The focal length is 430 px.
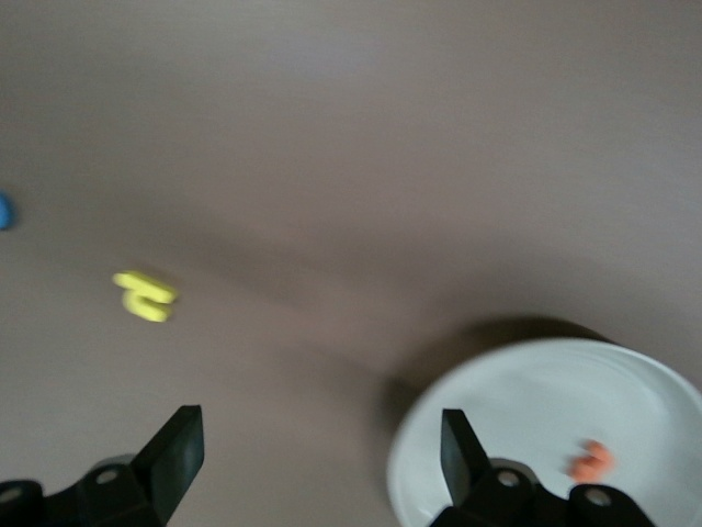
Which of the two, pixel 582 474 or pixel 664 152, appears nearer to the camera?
pixel 664 152

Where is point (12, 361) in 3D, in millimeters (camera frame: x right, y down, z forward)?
(-241, 68, 297)

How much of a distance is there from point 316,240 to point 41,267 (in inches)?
7.21

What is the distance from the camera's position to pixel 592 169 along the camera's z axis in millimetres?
233

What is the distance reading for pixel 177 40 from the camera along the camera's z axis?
229 millimetres

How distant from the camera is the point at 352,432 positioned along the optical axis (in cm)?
29.3

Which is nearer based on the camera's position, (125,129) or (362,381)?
(125,129)

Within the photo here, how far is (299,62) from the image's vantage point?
0.748 ft

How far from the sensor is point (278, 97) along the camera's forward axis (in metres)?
0.23

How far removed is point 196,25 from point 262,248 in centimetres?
12.7

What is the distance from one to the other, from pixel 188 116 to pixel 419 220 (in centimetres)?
14.5

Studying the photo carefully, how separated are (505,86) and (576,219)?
8.5cm

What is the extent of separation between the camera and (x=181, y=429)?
0.431 feet

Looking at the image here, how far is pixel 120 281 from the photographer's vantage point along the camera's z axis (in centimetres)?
26.5

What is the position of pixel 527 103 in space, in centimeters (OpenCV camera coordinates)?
(9.3, -8.6, 22.6)

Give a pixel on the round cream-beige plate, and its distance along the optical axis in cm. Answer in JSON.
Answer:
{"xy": [527, 394], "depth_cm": 27.0}

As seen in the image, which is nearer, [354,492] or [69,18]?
[69,18]

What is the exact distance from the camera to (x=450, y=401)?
27.1 cm
